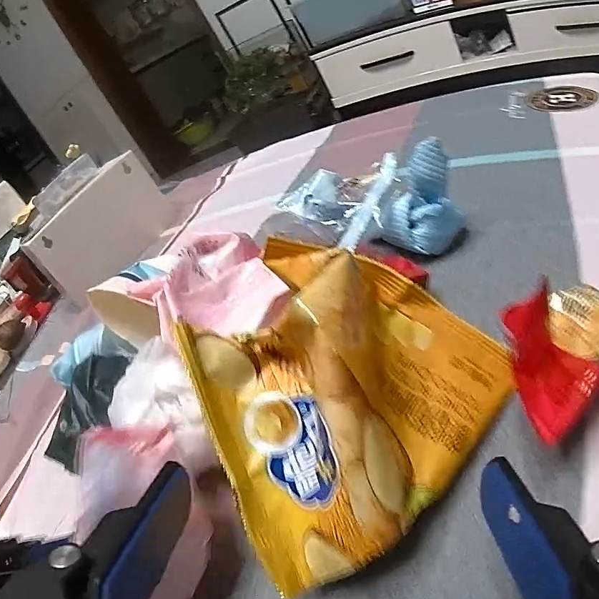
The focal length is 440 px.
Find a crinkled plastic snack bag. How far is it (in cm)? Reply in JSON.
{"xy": [345, 415], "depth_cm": 14.3}
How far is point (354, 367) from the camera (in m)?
0.15
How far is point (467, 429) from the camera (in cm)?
17.6
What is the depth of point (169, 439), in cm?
17.9
